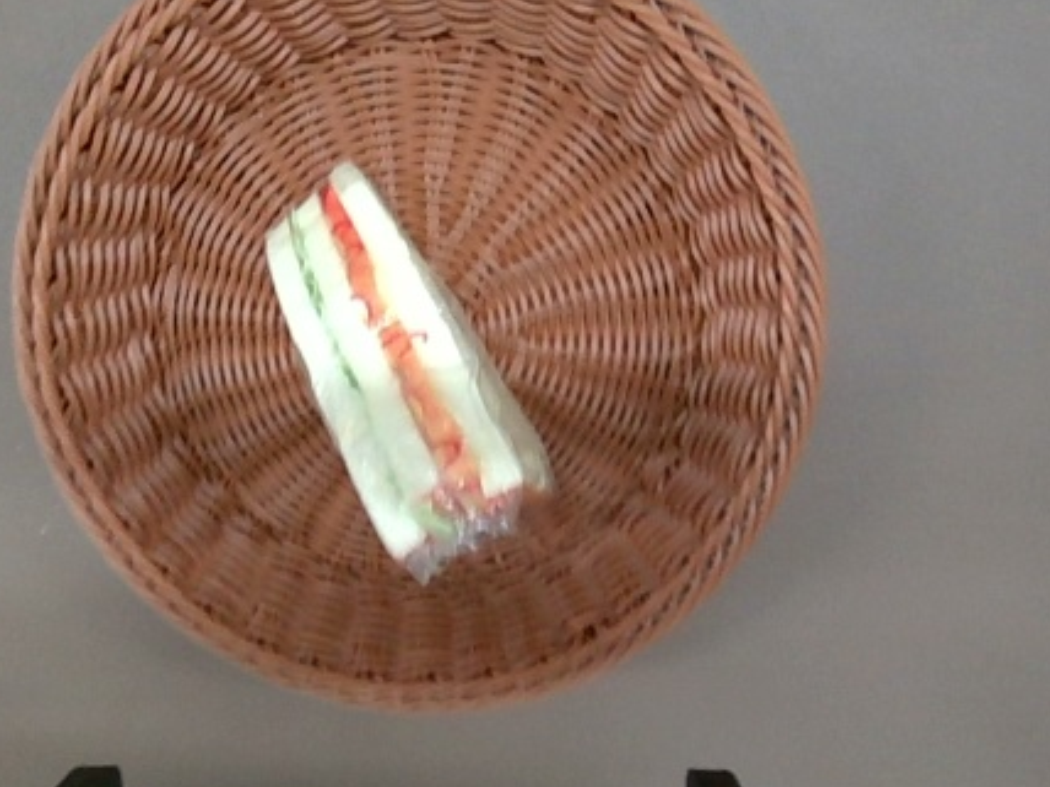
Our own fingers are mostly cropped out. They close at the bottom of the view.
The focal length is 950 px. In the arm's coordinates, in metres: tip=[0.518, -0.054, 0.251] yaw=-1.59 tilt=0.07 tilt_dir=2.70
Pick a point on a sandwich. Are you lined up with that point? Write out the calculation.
Sandwich: pixel (403, 393)
Going straight down, the gripper lands at: (452, 557)
Offset right in the image: about -0.016 m
Offset up in the image: about 0.046 m
Image right, in the arm's axes = (cos(yaw), sin(yaw)) = (cos(-1.59), sin(-1.59)) = (-0.019, -1.000)
Image up, in the arm's axes = (-sin(yaw), cos(yaw)) = (1.000, -0.019)
Move = offset right * image right + offset up * image up = -0.016 * (-0.019, -1.000) + 0.046 * (1.000, -0.019) = (0.046, 0.015) m
Target = tip + move = (0.518, -0.054) + (0.046, 0.015) = (0.564, -0.039) m
Length of the move = sqrt(0.046^2 + 0.015^2) = 0.048 m
Lined up (within 0.02 m)? 0.048 >= 0.02, so no
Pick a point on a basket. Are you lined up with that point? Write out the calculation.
Basket: pixel (158, 172)
Going straight down, the gripper lands at: (452, 557)
Offset right in the image: about -0.115 m
Offset up in the image: about 0.120 m
Image right, in the arm's axes = (cos(yaw), sin(yaw)) = (cos(-1.59), sin(-1.59)) = (-0.019, -1.000)
Image up, in the arm's axes = (-sin(yaw), cos(yaw)) = (1.000, -0.019)
Move = offset right * image right + offset up * image up = -0.115 * (-0.019, -1.000) + 0.120 * (1.000, -0.019) = (0.122, 0.113) m
Target = tip + move = (0.518, -0.054) + (0.122, 0.113) = (0.640, 0.059) m
Length of the move = sqrt(0.122^2 + 0.113^2) = 0.166 m
Lined up (within 0.02 m)? 0.166 >= 0.02, so no
